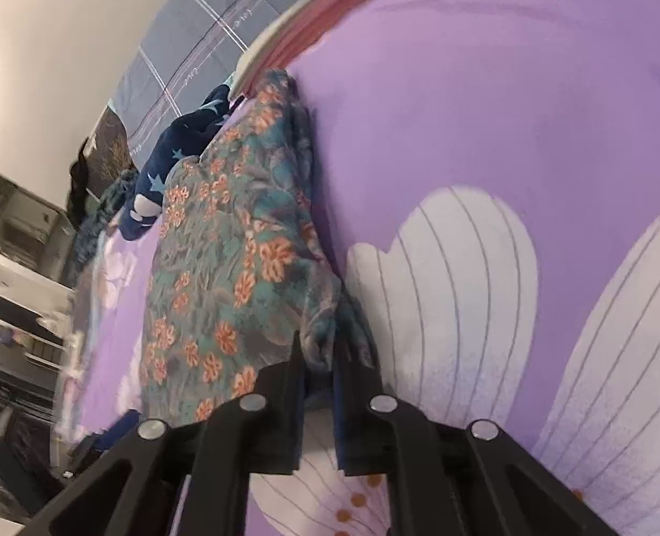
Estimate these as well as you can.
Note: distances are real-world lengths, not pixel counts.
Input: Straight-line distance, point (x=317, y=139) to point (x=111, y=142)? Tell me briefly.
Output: ~140.1 cm
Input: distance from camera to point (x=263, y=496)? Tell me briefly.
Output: About 13.3 cm from the camera.
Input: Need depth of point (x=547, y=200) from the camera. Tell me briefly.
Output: Estimated at 8.7 cm.
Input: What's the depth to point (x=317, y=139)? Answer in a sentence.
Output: That's 19.5 cm.
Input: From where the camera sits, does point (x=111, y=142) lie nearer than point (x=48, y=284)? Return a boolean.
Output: True
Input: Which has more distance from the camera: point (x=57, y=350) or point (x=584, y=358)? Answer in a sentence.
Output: I'd go with point (x=57, y=350).
